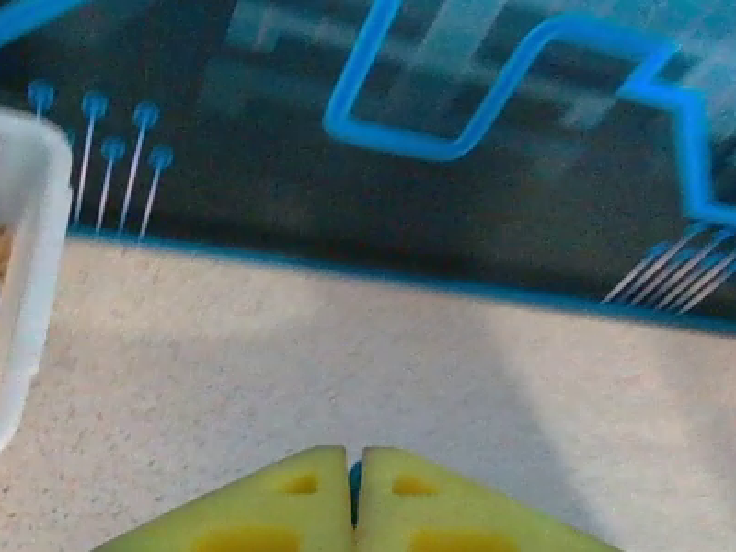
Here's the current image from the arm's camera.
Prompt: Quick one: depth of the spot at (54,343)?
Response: About 52.3 cm.

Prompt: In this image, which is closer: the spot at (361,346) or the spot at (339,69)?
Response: The spot at (339,69).

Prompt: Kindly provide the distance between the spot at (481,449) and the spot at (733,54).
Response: About 37.3 cm.

